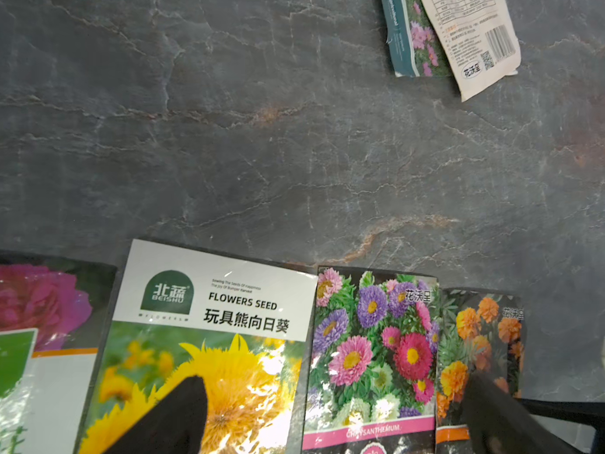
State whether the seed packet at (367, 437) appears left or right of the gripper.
That's right.

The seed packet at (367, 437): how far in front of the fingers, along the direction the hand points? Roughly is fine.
Around 7 cm forward.

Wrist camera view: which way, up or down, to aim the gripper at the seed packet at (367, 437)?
I'd say down.

